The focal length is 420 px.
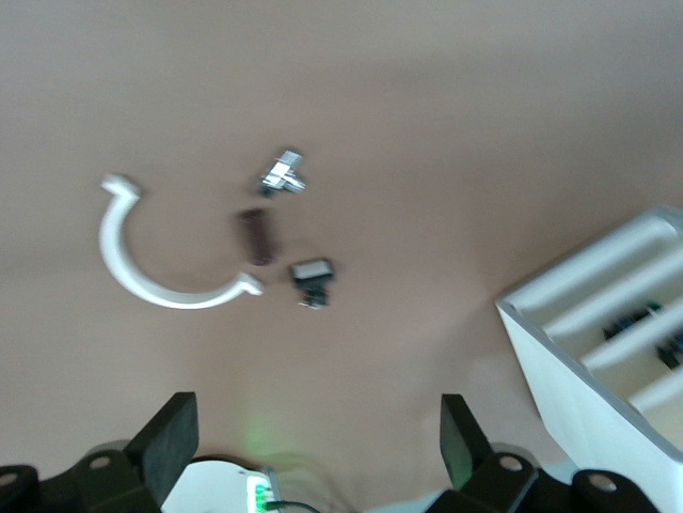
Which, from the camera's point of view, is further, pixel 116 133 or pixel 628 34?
pixel 628 34

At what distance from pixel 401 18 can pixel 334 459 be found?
2.149ft

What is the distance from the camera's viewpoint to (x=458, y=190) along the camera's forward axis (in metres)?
0.525

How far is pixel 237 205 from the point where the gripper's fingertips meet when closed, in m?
0.347

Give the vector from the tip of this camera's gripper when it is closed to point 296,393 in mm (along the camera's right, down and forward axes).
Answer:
(-62, 135, 451)

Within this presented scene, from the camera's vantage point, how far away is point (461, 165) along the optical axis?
510mm

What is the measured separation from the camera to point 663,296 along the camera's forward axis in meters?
0.573

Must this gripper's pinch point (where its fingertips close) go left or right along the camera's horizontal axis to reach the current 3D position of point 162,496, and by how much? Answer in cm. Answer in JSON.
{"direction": "left", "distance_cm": 4.6}

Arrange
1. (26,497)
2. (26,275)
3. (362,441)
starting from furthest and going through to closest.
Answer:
(362,441)
(26,275)
(26,497)

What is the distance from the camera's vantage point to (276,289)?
20.81 inches

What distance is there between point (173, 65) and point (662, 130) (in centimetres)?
61.8

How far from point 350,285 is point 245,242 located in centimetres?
15.0

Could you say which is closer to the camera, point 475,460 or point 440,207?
point 475,460

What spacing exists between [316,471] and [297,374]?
22.5 cm

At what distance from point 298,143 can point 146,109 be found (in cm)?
15.3

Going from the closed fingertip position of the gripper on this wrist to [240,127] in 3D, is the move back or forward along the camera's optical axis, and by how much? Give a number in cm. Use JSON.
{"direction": "forward", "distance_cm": 26.8}

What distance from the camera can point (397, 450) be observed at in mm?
734

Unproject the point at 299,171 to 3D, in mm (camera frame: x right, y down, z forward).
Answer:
(-51, -101, 467)

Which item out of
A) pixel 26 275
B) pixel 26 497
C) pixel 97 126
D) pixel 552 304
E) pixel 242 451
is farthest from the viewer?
pixel 242 451

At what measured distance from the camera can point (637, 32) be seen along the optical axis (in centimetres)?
48.5

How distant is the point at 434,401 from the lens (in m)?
0.697

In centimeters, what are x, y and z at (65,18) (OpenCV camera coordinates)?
(-24.4, -21.1, 35.9)

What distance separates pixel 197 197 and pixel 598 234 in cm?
56.4

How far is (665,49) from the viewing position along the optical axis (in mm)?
503

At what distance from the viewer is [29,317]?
470 millimetres

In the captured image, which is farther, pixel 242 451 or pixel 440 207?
pixel 242 451

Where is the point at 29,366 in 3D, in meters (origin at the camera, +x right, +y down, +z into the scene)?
(-0.382, 0.127, 0.497)
